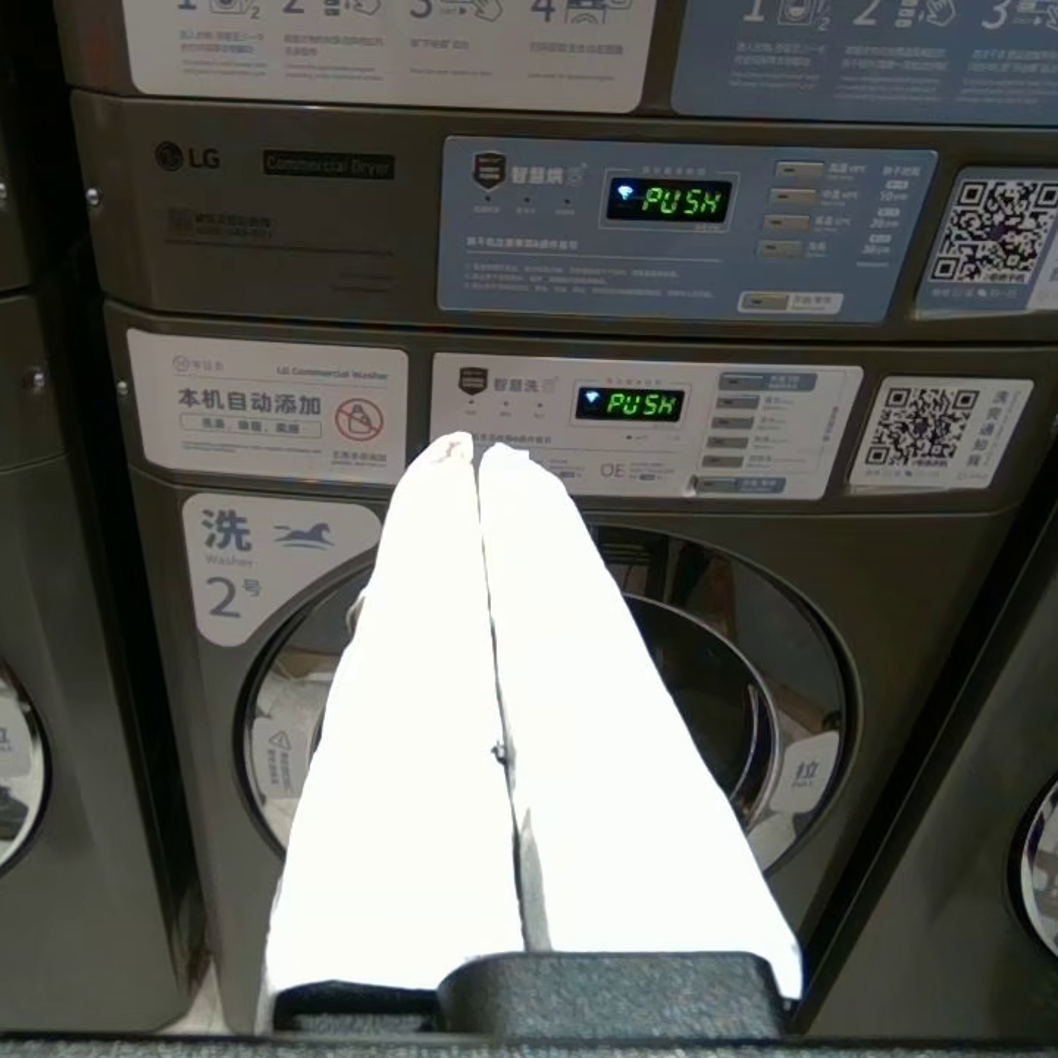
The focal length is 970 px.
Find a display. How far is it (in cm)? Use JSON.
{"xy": [644, 200], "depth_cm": 56.0}
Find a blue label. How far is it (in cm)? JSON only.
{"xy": [794, 60], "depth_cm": 51.5}
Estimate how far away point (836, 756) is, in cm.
85.4
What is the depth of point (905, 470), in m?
0.68
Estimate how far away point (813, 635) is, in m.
0.77
